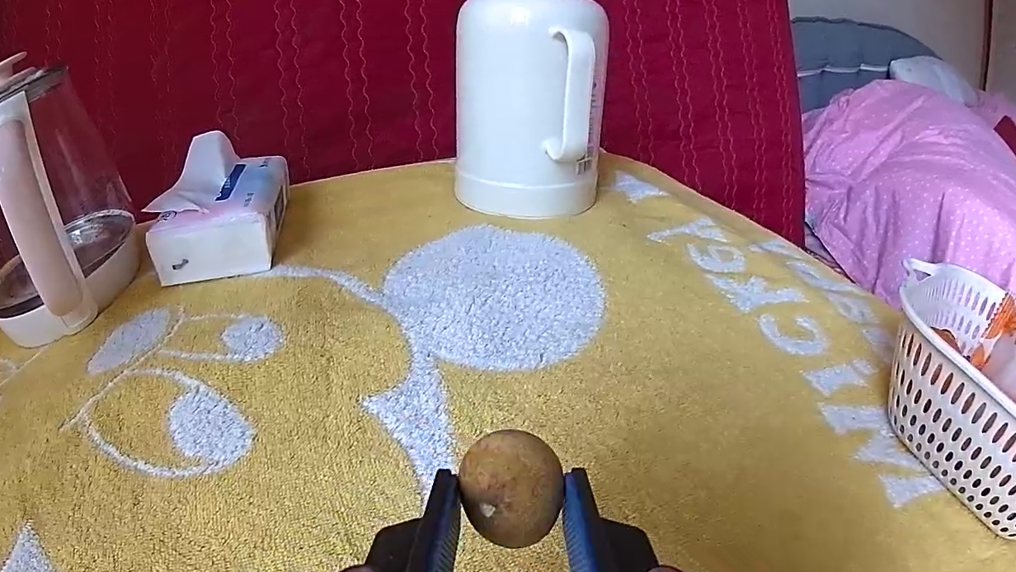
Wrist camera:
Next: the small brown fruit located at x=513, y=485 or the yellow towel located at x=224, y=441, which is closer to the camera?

the small brown fruit

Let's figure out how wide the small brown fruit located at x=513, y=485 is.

~24 mm

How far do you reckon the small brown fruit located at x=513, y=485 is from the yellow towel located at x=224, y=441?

~159 mm

